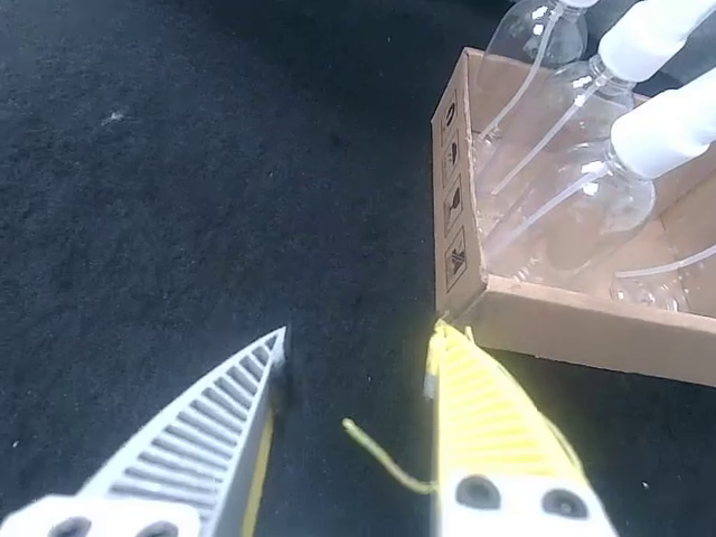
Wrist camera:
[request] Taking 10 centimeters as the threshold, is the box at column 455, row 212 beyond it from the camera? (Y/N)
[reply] Y
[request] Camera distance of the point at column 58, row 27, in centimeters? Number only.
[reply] 28.5
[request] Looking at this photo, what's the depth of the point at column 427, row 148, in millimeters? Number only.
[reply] 305
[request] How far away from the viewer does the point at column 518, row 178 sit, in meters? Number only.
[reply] 0.279
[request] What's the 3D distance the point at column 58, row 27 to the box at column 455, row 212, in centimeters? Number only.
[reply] 24.2
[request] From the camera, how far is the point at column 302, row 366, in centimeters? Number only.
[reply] 21.3
